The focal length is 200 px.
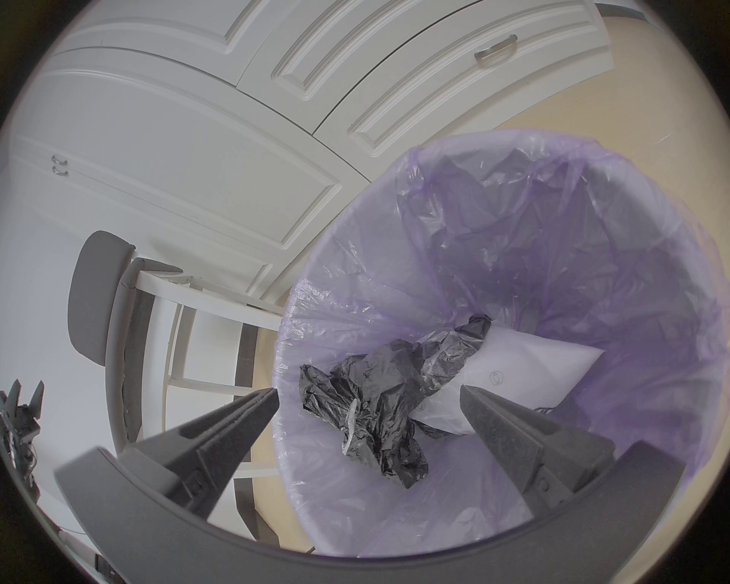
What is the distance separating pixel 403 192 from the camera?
111mm

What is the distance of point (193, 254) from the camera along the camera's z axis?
1.897 ft

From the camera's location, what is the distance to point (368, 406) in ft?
0.350

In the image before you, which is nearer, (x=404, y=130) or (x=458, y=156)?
(x=458, y=156)

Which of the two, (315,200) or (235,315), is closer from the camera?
(235,315)

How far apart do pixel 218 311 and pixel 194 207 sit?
0.410 metres

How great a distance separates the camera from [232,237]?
0.546 meters

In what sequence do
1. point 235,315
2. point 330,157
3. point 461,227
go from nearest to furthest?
point 461,227
point 235,315
point 330,157

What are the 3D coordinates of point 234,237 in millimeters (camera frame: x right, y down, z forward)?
(-418, -175, 547)

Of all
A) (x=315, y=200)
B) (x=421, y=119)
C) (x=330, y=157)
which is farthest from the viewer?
(x=315, y=200)

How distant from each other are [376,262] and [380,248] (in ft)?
0.043

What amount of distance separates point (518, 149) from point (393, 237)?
0.295 feet

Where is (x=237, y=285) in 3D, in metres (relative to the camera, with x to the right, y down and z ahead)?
(-0.569, -0.029, 0.788)

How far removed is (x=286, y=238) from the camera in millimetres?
585

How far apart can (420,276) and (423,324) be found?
5.3cm

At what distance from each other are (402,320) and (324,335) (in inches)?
2.80

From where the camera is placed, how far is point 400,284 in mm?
159

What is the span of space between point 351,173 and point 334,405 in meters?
0.465

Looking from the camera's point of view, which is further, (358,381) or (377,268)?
(377,268)

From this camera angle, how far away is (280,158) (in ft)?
1.192

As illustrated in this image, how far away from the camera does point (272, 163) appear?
371 mm

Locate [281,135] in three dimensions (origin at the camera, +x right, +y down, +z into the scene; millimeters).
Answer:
(-172, -322, 319)

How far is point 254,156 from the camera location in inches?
13.68
